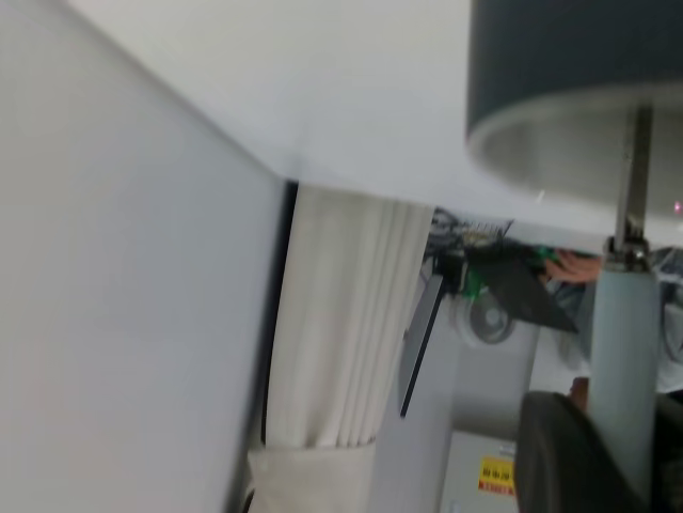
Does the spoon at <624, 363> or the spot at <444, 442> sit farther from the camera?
the spot at <444, 442>

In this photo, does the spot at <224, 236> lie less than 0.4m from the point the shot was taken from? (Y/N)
N

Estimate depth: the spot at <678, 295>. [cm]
approx. 172.6cm

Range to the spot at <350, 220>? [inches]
approx. 30.4in

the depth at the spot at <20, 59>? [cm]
approx. 30.0cm

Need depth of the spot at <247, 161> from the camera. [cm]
approx. 60.9cm

